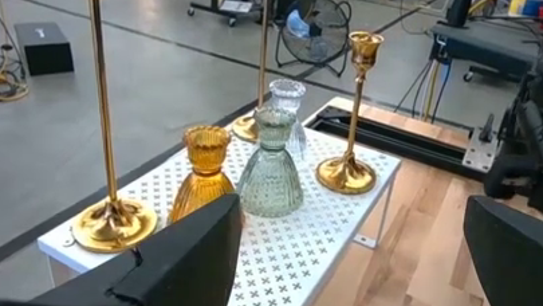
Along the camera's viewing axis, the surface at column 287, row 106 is 0.428 m out.
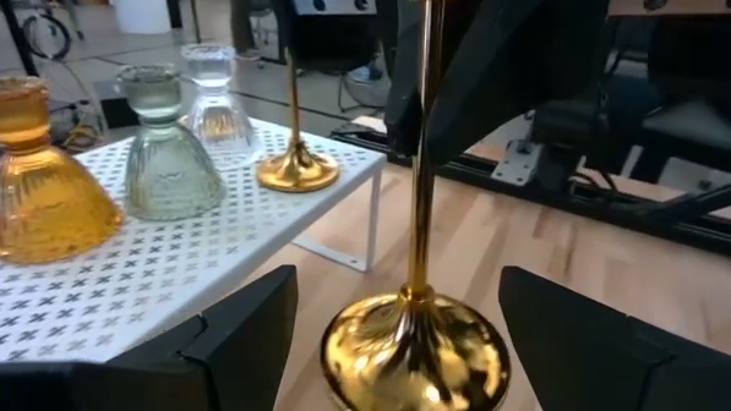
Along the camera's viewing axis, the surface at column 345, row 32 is 0.182 m out.
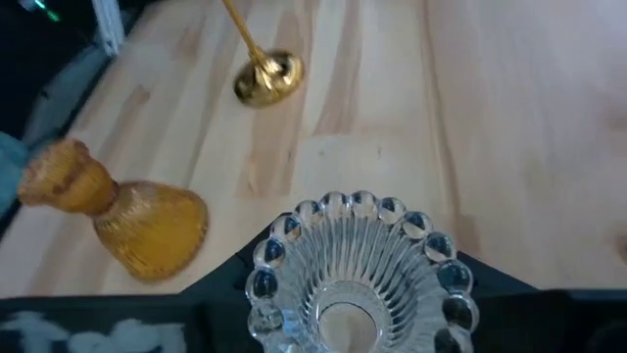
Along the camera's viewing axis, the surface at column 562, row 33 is 0.219 m out.
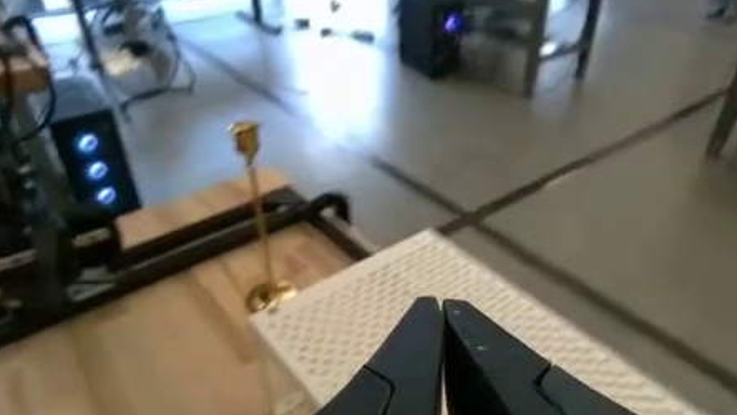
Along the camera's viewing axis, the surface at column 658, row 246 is 2.078 m out.
